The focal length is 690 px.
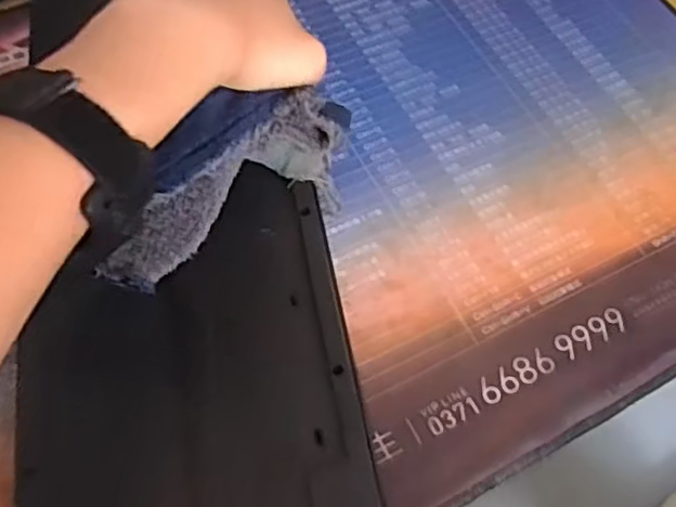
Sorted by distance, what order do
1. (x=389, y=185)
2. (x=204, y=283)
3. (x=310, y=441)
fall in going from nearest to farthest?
(x=310, y=441) → (x=204, y=283) → (x=389, y=185)

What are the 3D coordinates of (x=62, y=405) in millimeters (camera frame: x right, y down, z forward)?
(-108, 63, 313)

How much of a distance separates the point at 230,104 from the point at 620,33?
253mm

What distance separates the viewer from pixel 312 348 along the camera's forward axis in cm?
31.5

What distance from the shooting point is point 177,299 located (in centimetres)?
33.5

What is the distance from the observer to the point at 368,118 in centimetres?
40.8

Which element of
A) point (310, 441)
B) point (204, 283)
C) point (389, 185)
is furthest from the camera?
point (389, 185)

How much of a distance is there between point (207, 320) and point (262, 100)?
0.11 meters

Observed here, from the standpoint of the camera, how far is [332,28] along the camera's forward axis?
1.479ft

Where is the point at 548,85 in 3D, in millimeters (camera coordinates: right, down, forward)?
(128, -102, 407)

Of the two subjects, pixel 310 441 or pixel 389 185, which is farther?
pixel 389 185

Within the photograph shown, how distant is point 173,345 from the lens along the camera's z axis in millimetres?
325

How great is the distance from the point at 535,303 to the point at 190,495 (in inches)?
6.80

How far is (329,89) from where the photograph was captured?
42.3 centimetres

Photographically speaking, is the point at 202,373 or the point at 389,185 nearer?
the point at 202,373

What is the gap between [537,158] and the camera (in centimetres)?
37.7

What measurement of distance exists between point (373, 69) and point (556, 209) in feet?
0.48

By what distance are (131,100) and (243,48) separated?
6.8cm

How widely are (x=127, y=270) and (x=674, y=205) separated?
0.27 meters

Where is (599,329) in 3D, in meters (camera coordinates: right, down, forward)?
(0.126, 0.037, 0.315)

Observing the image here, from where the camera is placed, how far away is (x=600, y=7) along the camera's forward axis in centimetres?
44.0

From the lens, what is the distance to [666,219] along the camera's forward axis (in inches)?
13.58

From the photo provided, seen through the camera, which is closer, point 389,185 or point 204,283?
point 204,283
